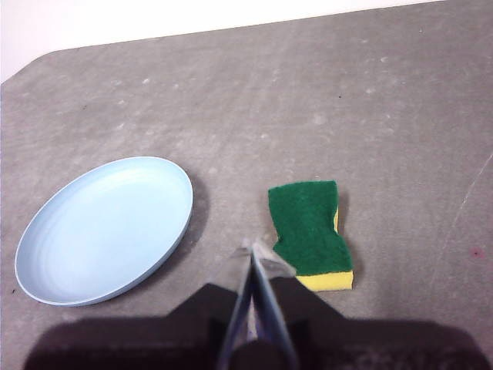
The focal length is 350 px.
real length of the sponge?
A. 210 millimetres
B. 103 millimetres
B
Tell me if the sponge is wider than 100 millimetres.
A. Yes
B. No
B
In terms of distance to the camera, which is greater: the sponge or the plate?
A. the sponge
B. the plate
B
